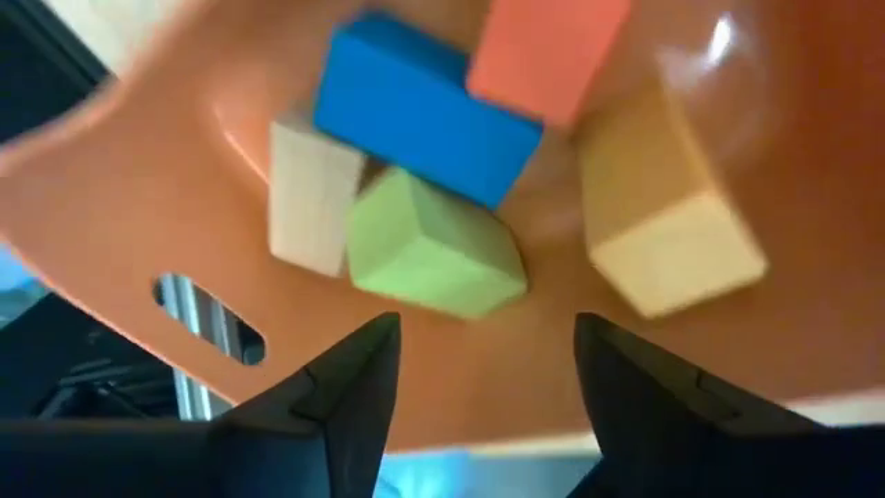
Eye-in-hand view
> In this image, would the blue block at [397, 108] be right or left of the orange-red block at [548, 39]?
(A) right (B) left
B
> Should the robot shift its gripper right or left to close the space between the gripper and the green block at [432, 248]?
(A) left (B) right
A
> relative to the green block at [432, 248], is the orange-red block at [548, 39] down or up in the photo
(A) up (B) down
A
